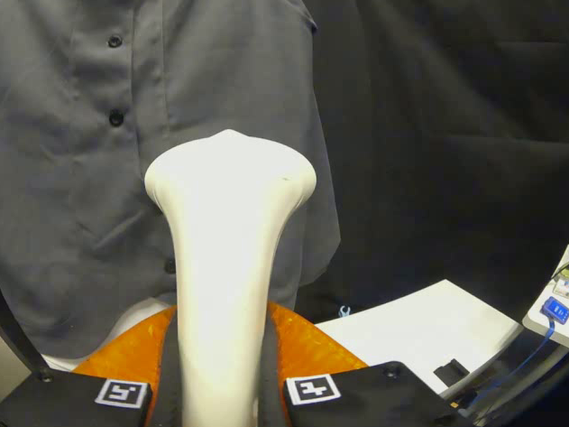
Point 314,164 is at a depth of 33.1 centimeters.
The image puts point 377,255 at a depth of 121.8 centimeters.
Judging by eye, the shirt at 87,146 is 23.1 centimeters from the camera.
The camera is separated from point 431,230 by 103.6 centimeters.
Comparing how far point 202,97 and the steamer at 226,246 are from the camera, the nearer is the steamer at 226,246.
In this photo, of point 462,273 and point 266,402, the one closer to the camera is point 266,402.
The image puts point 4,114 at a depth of 17.7 centimeters.
